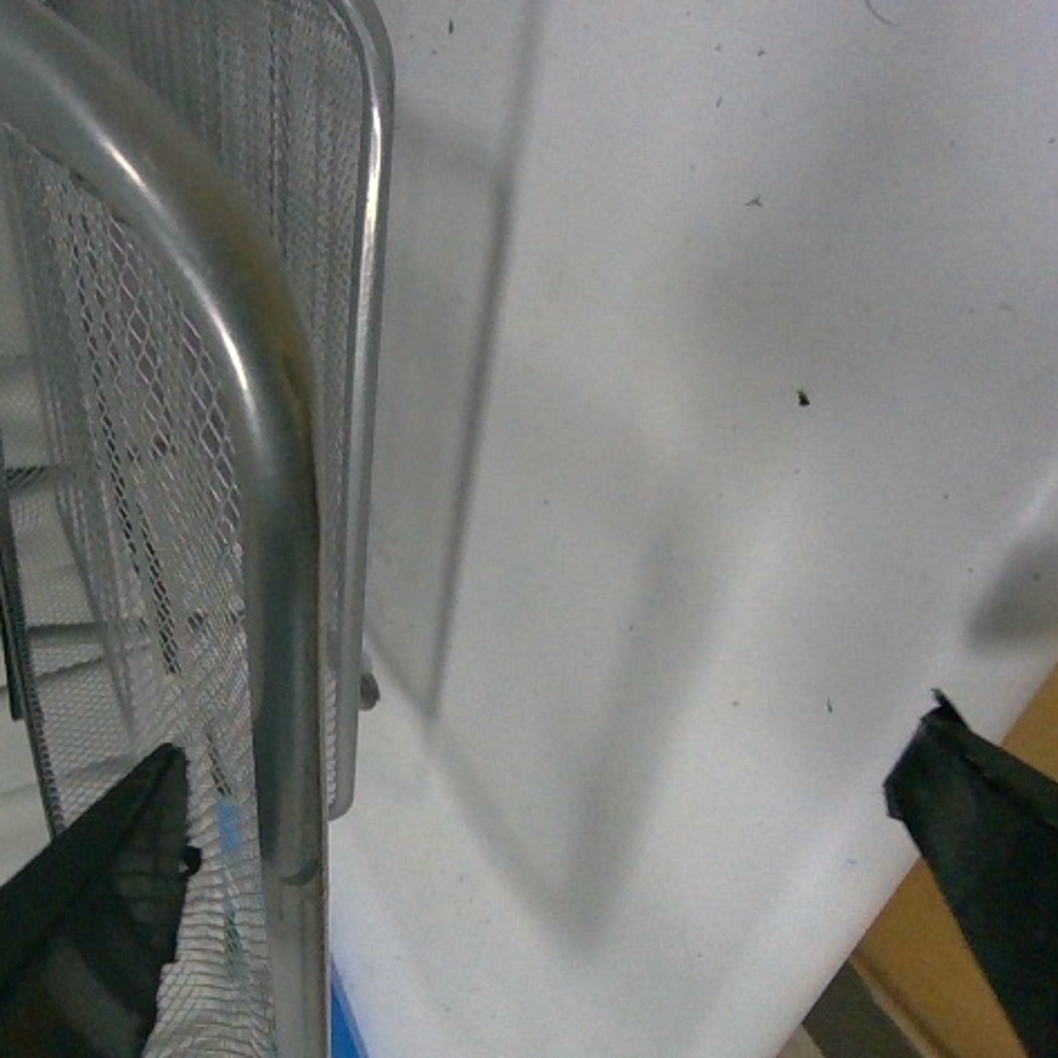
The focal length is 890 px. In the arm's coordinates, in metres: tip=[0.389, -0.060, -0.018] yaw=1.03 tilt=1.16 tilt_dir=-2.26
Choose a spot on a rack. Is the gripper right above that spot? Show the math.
Rack: pixel (258, 515)
Where the gripper would land: (507, 747)
Error right in the image ≈ 0.003 m
Error up in the image ≈ 0.032 m
Image right, in the arm's axes = (cos(yaw), sin(yaw)) = (cos(1.03), sin(1.03)) = (0.515, 0.857)
Image up, in the arm's axes = (-sin(yaw), cos(yaw)) = (-0.857, 0.515)
Move = error right × image right + error up × image up = 0.003 × (0.515, 0.857) + 0.032 × (-0.857, 0.515) = (-0.026, 0.019) m
New position = tip + move = (0.389, -0.060) + (-0.026, 0.019) = (0.363, -0.041) m
Length of the move = √((-0.026)² + 0.019²) = 0.032 m
Lined up (within 0.02 m)? 0.032 ≥ 0.02, so no
